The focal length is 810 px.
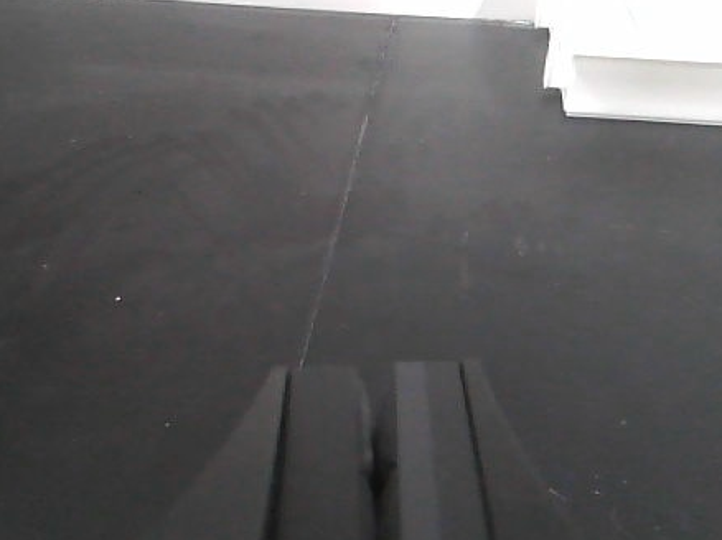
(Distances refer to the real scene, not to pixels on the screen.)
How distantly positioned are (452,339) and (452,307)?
0.077ft

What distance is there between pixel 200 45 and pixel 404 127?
0.215 metres

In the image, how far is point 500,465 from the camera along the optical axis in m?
0.089

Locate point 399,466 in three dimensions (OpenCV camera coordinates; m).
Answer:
(0.004, 0.022, 0.091)

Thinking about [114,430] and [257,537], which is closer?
[257,537]

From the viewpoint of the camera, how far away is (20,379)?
342 mm

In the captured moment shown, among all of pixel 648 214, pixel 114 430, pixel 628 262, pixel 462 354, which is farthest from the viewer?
pixel 648 214

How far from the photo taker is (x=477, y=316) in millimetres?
379

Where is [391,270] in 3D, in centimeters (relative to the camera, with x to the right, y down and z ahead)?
(1.5, 0.0, 40.6)

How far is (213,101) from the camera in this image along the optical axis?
0.567m

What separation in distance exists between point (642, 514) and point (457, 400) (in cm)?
22.0

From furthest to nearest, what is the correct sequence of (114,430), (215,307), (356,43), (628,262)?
(356,43) → (628,262) → (215,307) → (114,430)

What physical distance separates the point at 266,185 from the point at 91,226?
0.326ft

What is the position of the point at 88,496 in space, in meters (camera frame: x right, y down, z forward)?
(-0.096, 0.080, 0.295)

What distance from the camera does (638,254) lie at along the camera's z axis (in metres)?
0.422

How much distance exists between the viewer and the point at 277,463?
0.091 m

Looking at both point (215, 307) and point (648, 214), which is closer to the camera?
point (215, 307)

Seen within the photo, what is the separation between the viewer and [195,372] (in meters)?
0.346

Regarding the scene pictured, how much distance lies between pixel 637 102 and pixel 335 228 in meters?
0.242

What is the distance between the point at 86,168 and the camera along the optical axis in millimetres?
485

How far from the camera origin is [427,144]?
0.519 meters

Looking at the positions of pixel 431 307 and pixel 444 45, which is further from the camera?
pixel 444 45

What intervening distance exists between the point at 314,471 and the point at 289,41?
0.612 metres
